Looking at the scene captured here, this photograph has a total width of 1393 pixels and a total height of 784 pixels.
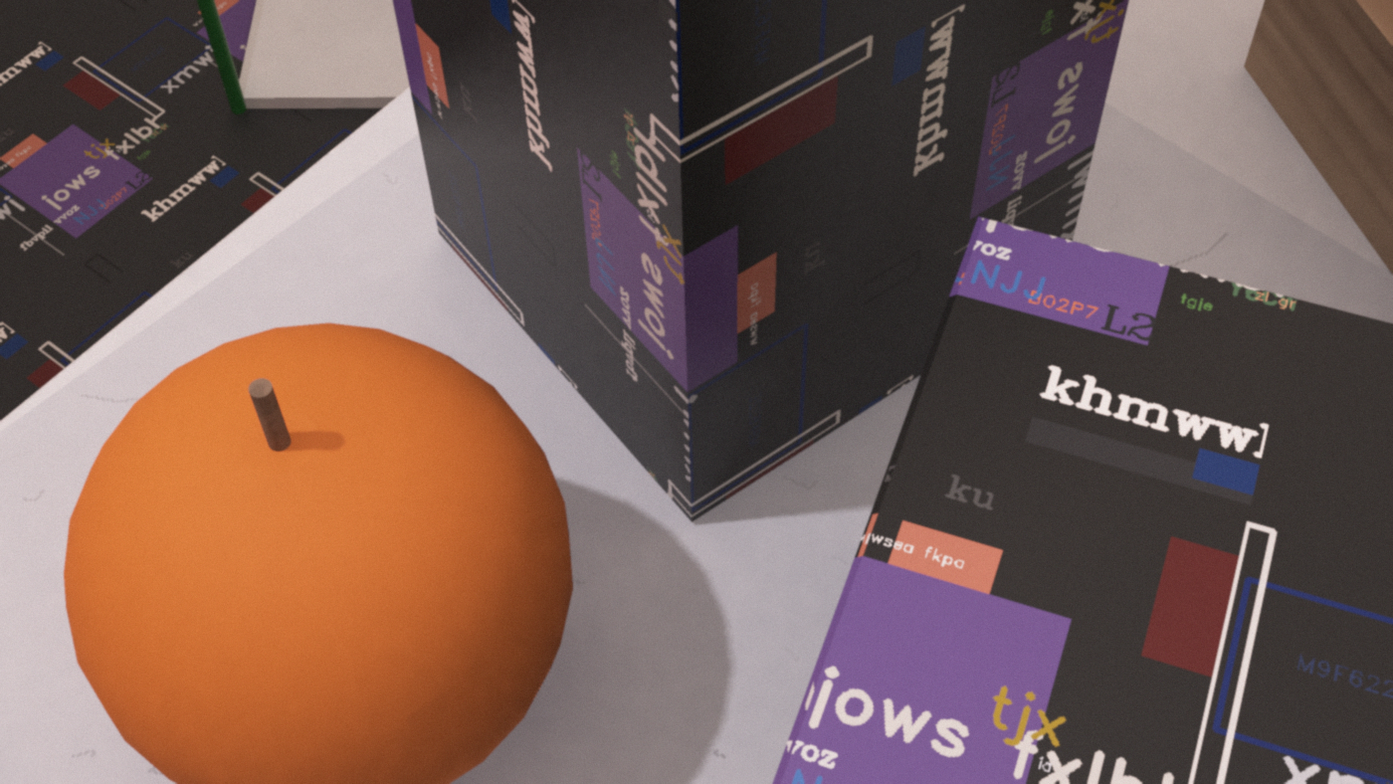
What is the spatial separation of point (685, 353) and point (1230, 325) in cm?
6.6

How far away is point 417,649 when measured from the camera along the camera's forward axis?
0.196 meters

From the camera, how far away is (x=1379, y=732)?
0.164 meters

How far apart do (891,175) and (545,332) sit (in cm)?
6.5

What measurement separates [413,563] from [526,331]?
84 mm

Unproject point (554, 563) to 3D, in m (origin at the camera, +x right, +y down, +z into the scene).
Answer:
(-0.017, 0.020, 0.213)

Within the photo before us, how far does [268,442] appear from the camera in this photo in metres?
0.197

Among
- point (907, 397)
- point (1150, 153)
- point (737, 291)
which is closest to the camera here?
point (737, 291)

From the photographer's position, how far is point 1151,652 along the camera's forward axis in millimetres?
169

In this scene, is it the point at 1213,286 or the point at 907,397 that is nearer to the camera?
the point at 1213,286

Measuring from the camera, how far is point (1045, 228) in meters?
0.263

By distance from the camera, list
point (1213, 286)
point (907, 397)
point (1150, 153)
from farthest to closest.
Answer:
point (1150, 153)
point (907, 397)
point (1213, 286)

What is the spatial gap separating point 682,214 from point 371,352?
4.0cm

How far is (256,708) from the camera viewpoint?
0.194 meters

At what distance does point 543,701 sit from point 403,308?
71 mm

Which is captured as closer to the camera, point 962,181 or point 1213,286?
point 1213,286

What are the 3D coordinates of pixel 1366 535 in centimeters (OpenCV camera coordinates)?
(6.5, 1.4, 17.6)

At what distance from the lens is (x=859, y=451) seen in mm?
263

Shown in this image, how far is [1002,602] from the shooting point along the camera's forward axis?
0.172 m

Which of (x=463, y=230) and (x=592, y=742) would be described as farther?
(x=463, y=230)

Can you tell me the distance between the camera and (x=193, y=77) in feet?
5.045

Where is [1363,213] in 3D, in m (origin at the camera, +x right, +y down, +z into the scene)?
(0.104, -0.028, 0.284)

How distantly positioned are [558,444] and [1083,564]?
107mm
